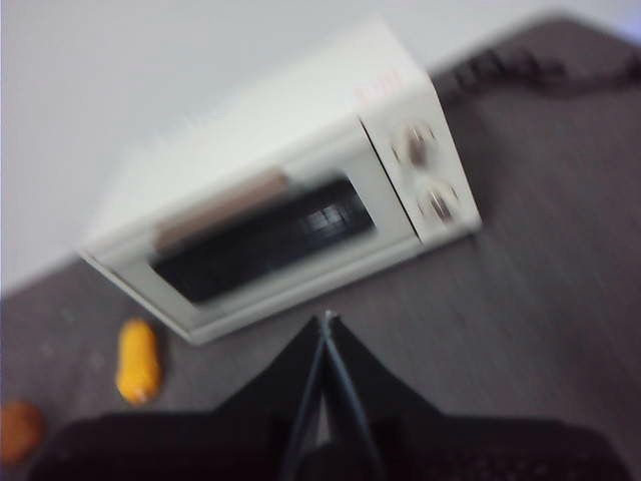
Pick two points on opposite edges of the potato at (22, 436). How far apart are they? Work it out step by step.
Actual span ≈ 7.1 cm
Edges: (22, 401), (22, 459)
Span in pixels = 459 − 401 = 58 px
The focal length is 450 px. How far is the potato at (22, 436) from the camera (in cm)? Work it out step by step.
Distance from the camera = focal length × actual span / span in pixels = 450 × 7.1 / 58 = 55.1 cm
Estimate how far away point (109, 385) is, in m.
0.598
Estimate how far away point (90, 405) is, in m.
0.586
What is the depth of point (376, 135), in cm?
38.3
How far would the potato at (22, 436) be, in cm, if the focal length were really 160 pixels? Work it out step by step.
Distance from the camera = focal length × actual span / span in pixels = 160 × 7.1 / 58 = 19.6 cm
